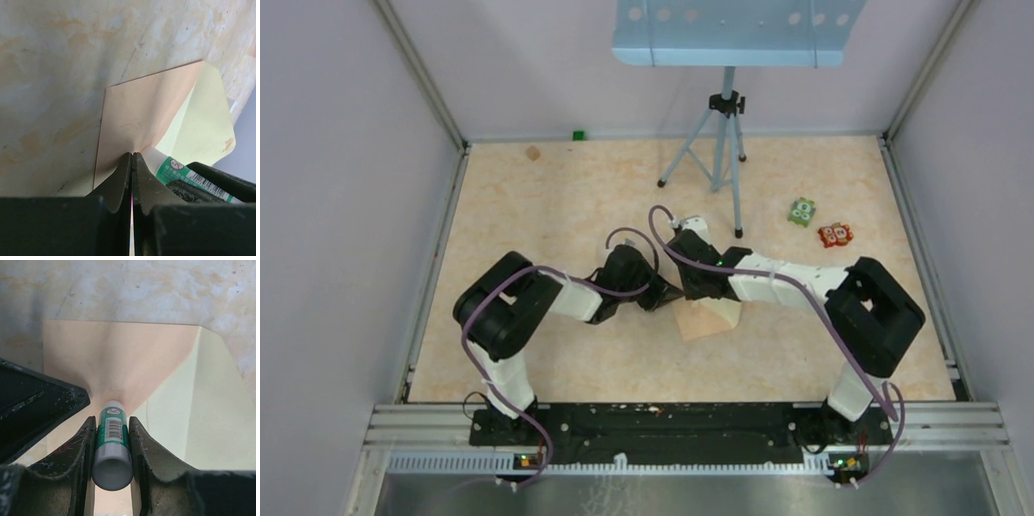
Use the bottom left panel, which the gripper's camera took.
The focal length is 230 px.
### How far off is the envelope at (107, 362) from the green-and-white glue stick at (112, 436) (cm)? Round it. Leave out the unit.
7

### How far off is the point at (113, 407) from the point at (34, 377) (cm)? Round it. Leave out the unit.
6

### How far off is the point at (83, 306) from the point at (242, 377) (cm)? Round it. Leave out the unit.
13

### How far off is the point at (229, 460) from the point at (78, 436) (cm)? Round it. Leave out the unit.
15

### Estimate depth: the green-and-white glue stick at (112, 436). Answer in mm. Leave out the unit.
121

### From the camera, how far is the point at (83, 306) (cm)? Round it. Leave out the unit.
16

